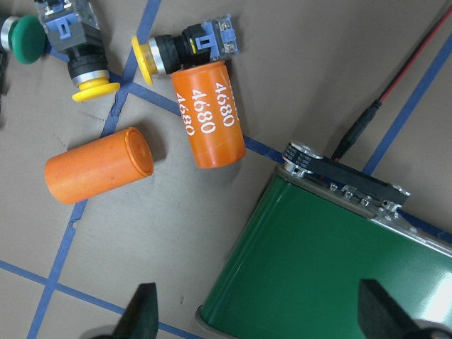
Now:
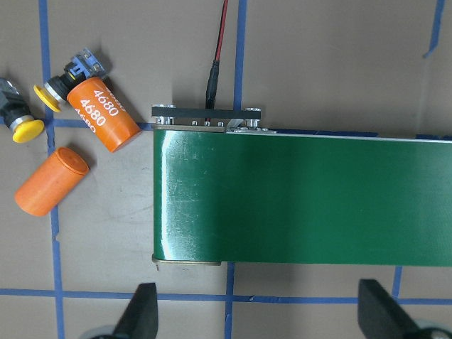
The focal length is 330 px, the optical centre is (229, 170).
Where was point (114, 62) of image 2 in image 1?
[247, 42]
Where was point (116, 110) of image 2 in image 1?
[232, 119]
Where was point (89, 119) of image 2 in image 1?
[192, 117]
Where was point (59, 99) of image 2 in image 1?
[161, 68]
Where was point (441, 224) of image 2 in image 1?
out of view
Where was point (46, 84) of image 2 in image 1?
[152, 42]
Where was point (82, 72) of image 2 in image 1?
[209, 48]
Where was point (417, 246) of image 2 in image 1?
out of view
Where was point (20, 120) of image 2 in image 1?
[93, 75]
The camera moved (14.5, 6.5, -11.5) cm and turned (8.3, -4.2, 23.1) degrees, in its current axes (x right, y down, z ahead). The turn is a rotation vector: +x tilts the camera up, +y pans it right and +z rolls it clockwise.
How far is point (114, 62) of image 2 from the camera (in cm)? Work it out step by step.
Match in image 1: (247, 42)
Lens distortion: small
Corrected for the turn = (247, 42) rotated by (-8.3, 4.2, -23.1) degrees = (229, 91)
Disparity in x = 229 - 114 = 115 px
Pixels from centre = 229 - 229 = 0 px
Depth = (focal length · move right - pixels from centre · move ahead) / disparity = (330 · 14.5 - 0 · (-11.5)) / 115 = (4785 - 0) / 115 = 4785 / 115 = 41.6 cm
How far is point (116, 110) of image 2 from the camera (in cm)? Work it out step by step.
Match in image 1: (232, 119)
Lens distortion: small
Corrected for the turn = (232, 119) rotated by (-8.3, 4.2, -23.1) degrees = (245, 164)
Disparity in x = 245 - 116 = 129 px
Pixels from centre = 245 - 229 = 16 px
Depth = (focal length · move right - pixels from centre · move ahead) / disparity = (330 · 14.5 - 16 · (-11.5)) / 129 = (4785 - (-184)) / 129 = 4969 / 129 = 38.5 cm
